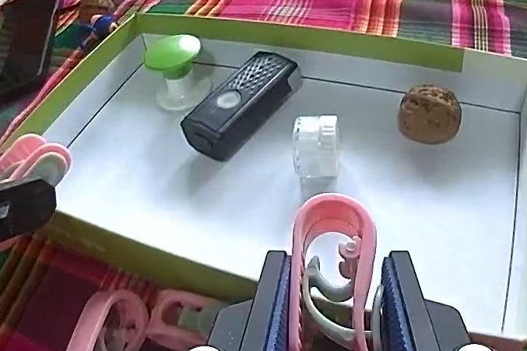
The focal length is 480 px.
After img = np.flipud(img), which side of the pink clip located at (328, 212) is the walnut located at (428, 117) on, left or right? right
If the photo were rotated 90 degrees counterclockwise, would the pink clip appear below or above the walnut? below
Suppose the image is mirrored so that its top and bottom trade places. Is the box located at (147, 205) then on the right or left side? left
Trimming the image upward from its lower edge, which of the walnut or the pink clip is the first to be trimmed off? the pink clip
